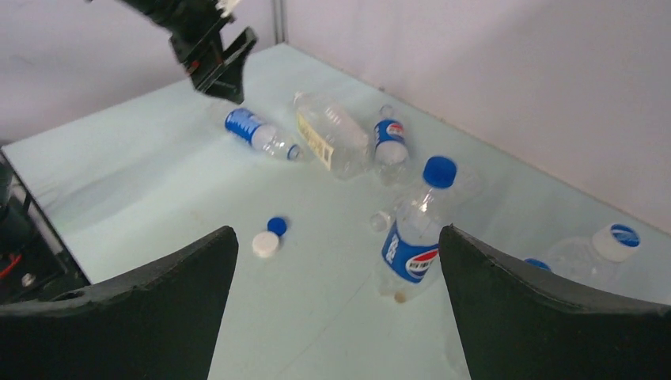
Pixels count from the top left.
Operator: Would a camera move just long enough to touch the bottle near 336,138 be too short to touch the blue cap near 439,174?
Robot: no
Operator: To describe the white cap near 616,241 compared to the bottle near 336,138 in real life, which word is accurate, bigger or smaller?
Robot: smaller
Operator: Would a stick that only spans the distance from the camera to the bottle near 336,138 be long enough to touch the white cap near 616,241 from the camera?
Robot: yes
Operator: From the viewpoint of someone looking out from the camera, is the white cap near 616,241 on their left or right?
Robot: right
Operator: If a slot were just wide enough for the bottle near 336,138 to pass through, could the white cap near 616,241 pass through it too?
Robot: yes
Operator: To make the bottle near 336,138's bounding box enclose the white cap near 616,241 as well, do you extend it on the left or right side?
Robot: right
